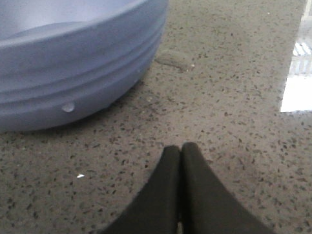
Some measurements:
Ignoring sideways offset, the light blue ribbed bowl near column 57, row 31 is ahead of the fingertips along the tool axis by 1.5 centimeters.
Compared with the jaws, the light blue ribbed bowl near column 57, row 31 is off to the left.
